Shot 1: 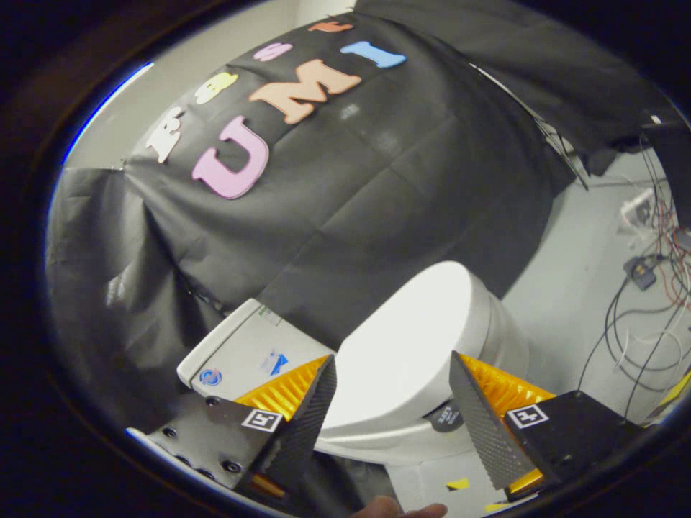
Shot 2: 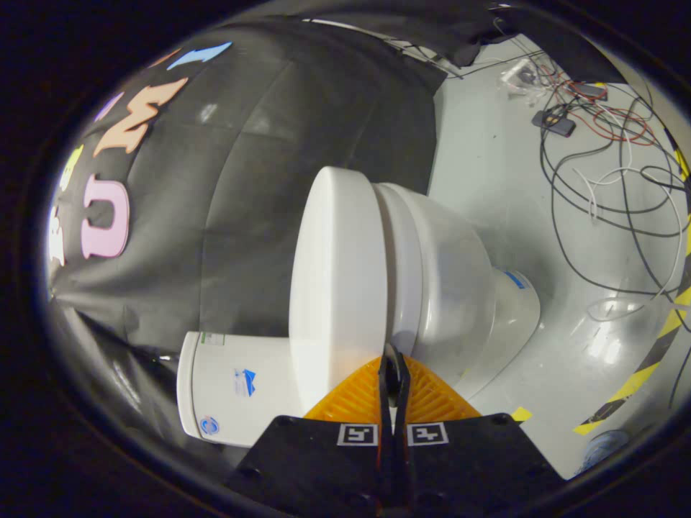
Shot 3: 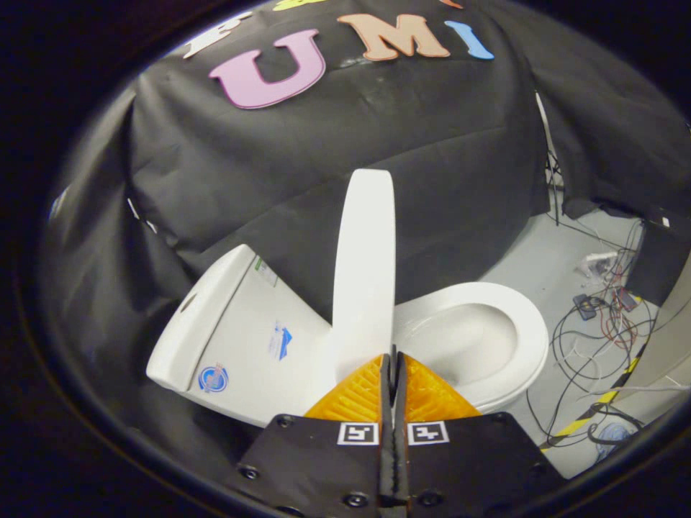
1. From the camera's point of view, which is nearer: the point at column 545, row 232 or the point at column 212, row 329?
the point at column 212, row 329
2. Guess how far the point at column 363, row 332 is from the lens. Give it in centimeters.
approximately 13.2 cm
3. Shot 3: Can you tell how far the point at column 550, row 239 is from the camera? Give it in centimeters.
approximately 82.8 cm
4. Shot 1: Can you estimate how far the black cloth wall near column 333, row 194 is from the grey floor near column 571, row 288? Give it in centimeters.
approximately 80.9 cm
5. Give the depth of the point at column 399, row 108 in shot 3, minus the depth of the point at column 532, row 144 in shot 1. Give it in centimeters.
-10.0 cm
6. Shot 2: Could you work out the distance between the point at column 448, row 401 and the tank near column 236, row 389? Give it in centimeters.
approximately 44.9 cm
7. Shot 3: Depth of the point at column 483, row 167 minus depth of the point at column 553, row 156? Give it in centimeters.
approximately -10.5 cm
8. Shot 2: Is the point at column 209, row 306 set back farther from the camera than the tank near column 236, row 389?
yep
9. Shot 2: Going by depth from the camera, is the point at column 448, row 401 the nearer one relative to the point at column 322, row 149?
yep
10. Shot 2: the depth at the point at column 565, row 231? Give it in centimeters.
approximately 30.2 cm
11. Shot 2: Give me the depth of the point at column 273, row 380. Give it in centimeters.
approximately 40.2 cm
